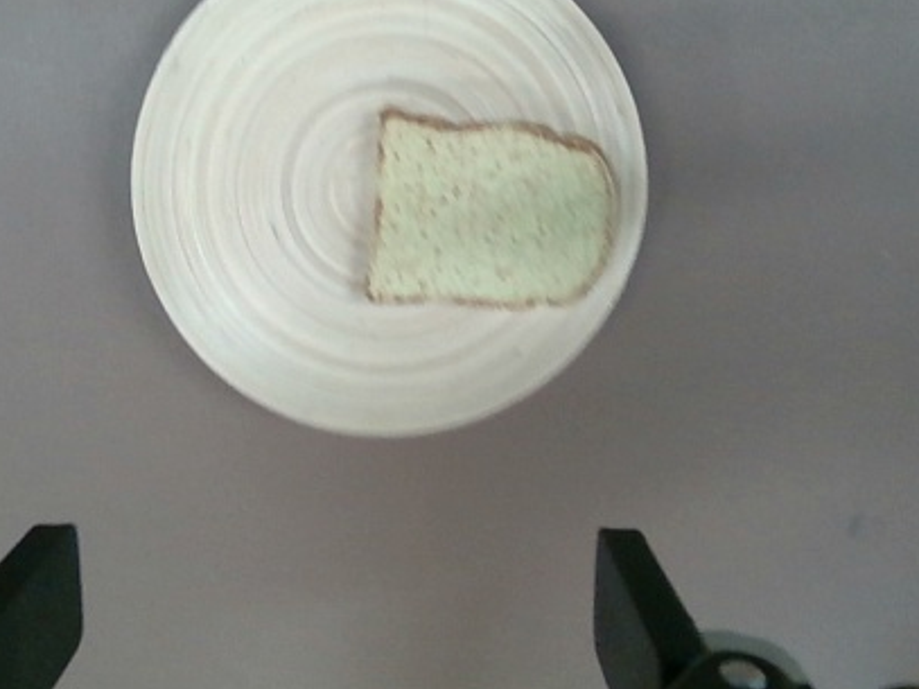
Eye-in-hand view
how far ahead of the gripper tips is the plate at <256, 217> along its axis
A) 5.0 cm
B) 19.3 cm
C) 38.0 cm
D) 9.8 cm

C)

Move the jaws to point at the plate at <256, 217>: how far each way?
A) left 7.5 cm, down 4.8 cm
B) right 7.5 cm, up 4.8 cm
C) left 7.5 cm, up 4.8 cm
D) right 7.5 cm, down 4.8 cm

C)

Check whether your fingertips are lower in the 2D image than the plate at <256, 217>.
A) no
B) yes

B)

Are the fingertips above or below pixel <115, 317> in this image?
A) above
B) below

B)

